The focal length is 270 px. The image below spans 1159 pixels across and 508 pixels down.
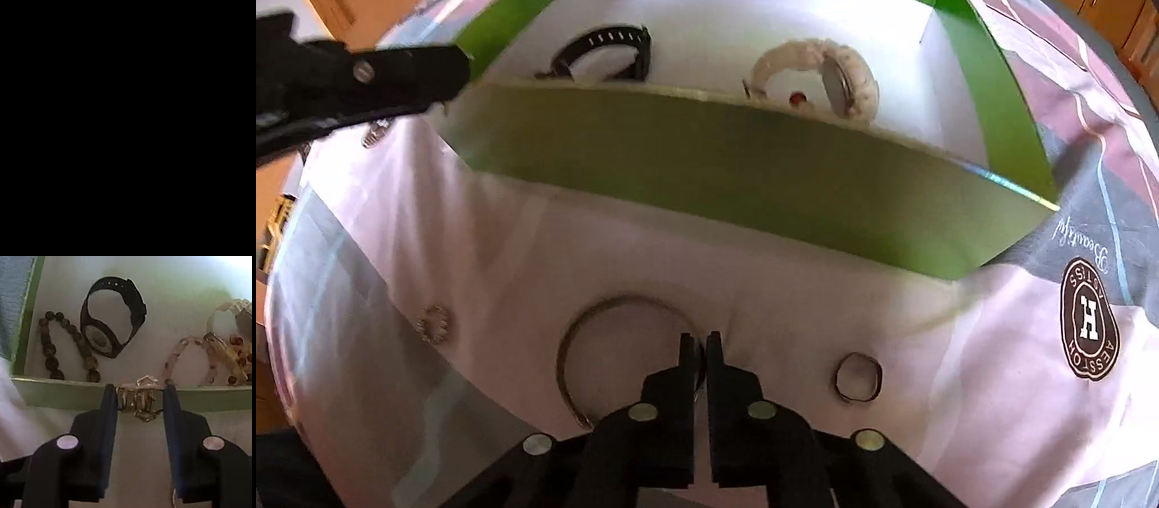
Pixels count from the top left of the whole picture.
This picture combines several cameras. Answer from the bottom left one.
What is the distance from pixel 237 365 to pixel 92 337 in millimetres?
129

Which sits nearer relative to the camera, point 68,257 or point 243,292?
point 68,257

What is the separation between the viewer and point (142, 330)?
0.240m

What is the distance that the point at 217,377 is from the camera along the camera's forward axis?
239 mm

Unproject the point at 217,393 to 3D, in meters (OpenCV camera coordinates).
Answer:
(0.057, 0.009, 0.165)

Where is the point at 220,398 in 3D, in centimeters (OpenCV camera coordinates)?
(6.5, 1.3, 18.0)

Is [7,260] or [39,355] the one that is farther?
[7,260]

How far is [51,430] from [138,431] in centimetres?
6.7

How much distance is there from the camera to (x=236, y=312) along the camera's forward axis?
247 millimetres

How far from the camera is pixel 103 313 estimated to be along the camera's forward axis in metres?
0.236

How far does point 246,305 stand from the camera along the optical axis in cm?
23.4

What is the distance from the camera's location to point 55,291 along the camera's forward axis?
233mm

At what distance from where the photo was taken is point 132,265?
10.28 inches

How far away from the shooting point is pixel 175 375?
0.233 meters

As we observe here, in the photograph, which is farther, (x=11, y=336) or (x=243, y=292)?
(x=243, y=292)

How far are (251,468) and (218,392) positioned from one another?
99 millimetres

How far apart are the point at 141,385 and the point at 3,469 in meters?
0.082

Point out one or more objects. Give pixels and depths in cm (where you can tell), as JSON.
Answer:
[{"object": "white watch", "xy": [243, 319], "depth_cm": 24.4}, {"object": "black watch", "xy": [112, 318]}, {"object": "pale link bracelet", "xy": [138, 399]}]
